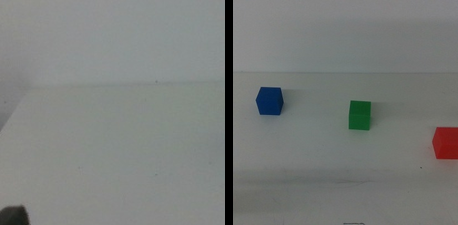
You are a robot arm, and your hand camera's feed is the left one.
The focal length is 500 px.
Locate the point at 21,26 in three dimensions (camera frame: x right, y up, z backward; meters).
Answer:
(-0.111, 0.107, -0.642)

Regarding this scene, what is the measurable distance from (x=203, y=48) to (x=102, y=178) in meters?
0.24

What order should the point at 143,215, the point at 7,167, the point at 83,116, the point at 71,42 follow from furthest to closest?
the point at 71,42
the point at 83,116
the point at 7,167
the point at 143,215

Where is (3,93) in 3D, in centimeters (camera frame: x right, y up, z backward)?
(-14.2, 2.5, -69.1)

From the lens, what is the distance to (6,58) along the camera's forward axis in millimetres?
666

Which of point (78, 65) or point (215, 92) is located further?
point (78, 65)

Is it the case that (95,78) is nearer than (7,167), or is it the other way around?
(7,167)

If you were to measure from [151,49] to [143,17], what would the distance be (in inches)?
1.66

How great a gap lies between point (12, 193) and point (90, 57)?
23.6 centimetres

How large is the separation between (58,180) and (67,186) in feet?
0.06

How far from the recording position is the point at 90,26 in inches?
24.70

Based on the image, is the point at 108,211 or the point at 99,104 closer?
the point at 108,211

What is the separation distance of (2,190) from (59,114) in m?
0.15

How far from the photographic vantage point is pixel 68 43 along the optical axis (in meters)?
0.64

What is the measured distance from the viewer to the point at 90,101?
0.63 metres

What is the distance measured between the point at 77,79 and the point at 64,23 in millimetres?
75

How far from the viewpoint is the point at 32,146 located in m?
0.55

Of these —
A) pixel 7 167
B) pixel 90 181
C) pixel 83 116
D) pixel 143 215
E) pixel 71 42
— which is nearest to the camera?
pixel 143 215

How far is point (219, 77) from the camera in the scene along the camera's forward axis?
63.1cm

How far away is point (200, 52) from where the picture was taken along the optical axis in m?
0.62

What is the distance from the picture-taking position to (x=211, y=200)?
16.48 inches

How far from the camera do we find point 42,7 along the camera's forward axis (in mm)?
626

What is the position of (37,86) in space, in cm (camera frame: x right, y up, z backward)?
(-9.8, 3.5, -67.8)
